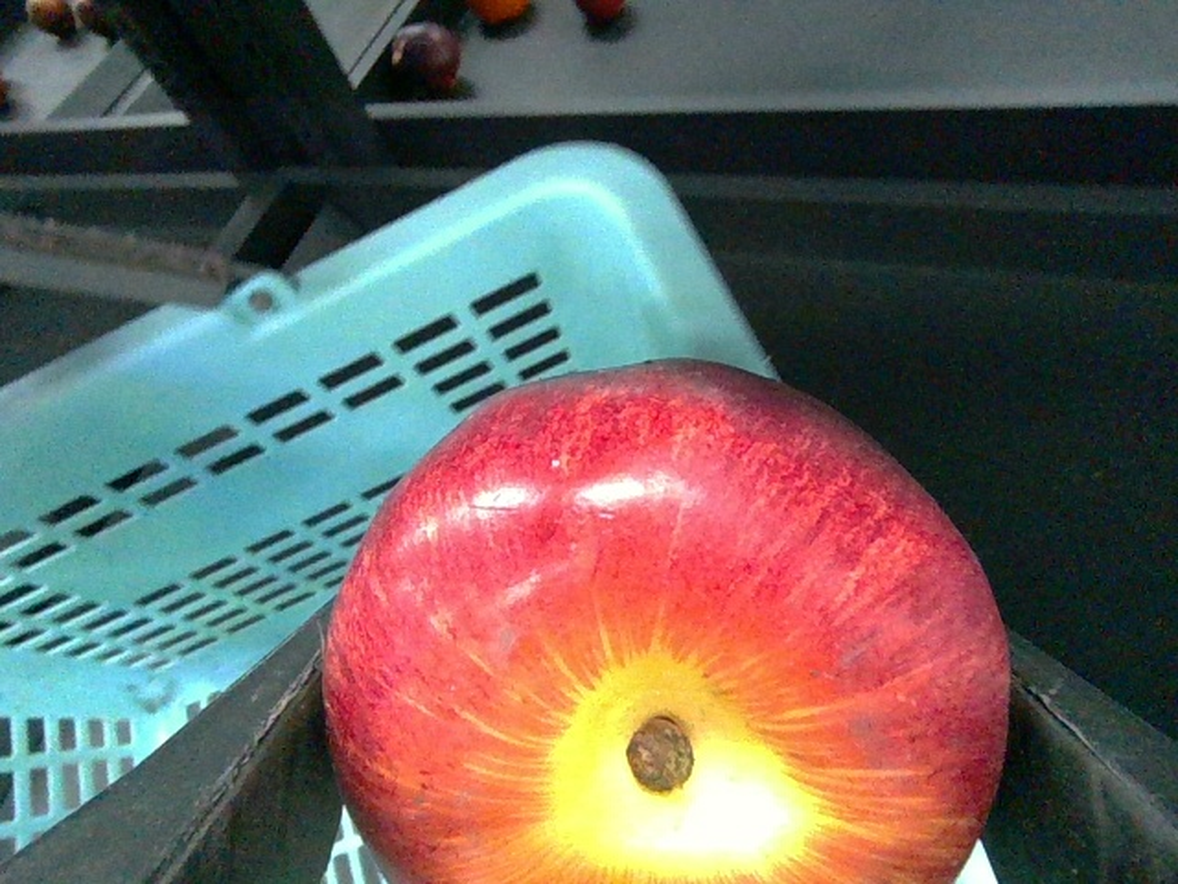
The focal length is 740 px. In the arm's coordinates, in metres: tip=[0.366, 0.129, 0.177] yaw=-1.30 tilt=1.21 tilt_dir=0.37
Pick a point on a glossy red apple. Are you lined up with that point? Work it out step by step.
Glossy red apple: at (665, 625)
Where the gripper would land if lowered vertically: (646, 615)
Gap right in the picture ≈ 0.007 m
Gap up in the picture ≈ -0.017 m
Picture right, in the arm's axes = (cos(yaw), sin(yaw)) = (cos(-1.30), sin(-1.30)) = (0.267, -0.964)
Picture up, in the arm's axes = (-sin(yaw), cos(yaw)) = (0.964, 0.267)
Move = gap right × picture right + gap up × picture up = 0.007 × (0.267, -0.964) + (-0.017) × (0.964, 0.267) = (-0.015, -0.011) m
Target = tip + move = (0.366, 0.129) + (-0.015, -0.011) = (0.351, 0.118) m
Distance to move = √((-0.015)² + (-0.011)²) = 0.019 m
Lined up (within 0.02 m)? 0.019 < 0.02, so yes
